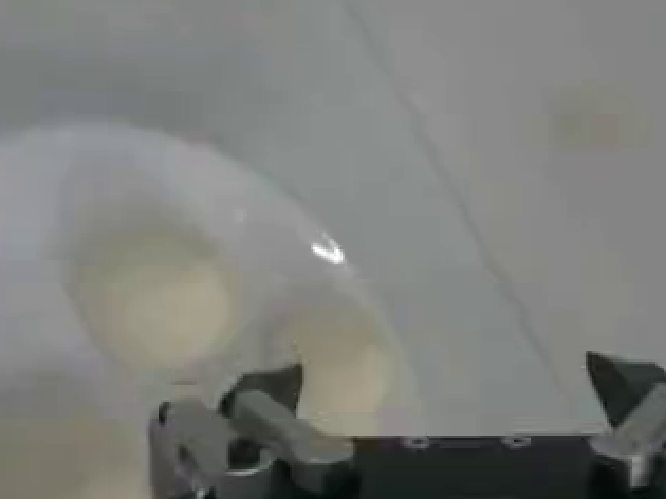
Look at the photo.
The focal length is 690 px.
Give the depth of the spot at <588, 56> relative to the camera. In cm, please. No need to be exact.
Roughly 52 cm
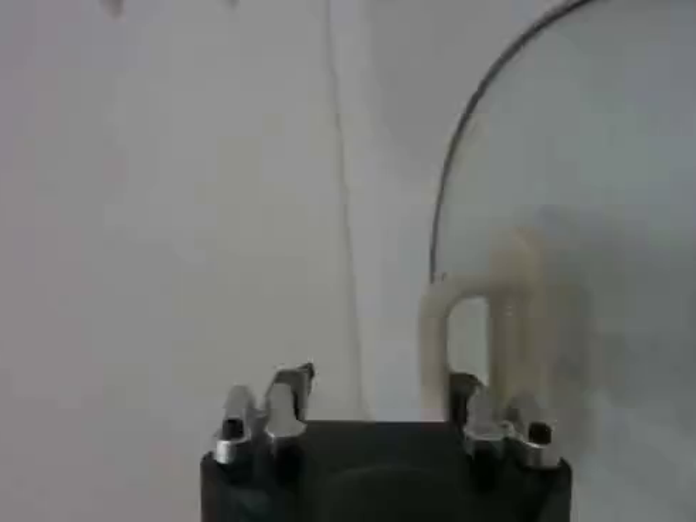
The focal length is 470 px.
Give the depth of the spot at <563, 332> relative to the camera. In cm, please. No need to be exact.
Roughly 19 cm
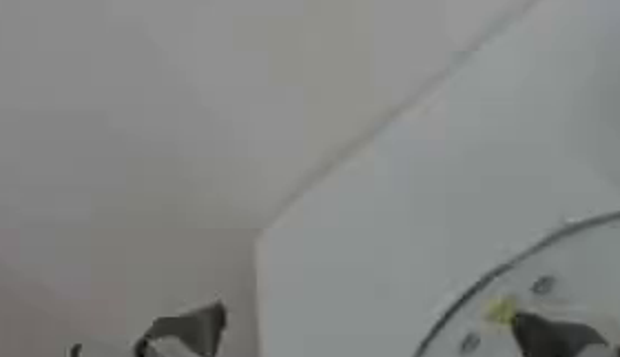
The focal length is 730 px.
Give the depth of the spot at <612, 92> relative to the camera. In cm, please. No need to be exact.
Roughly 50 cm
